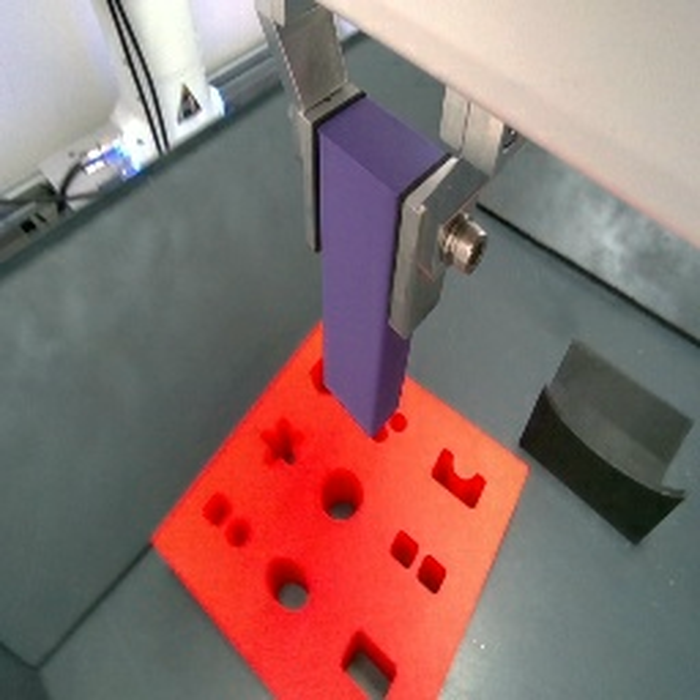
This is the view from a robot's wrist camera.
1. Distance of point (x=602, y=192) from the lens? Tell me briefly.
Close to 53.9 cm.
2. What's the depth to point (x=395, y=220)? Tell me briefly.
12.6 cm from the camera.
3. which one closer to camera, point (x=184, y=61) or the fixture @ (x=613, y=433)? Tell me briefly.
The fixture @ (x=613, y=433) is the nearer one.
4. Which is nearer in depth, point (x=211, y=460) or point (x=657, y=501)? Tell me briefly.
It looks like point (x=657, y=501) is nearer.
5. Of point (x=367, y=239) and point (x=200, y=354), which is a longer way from the camera? Tell me briefly.
Point (x=200, y=354) lies farther out.
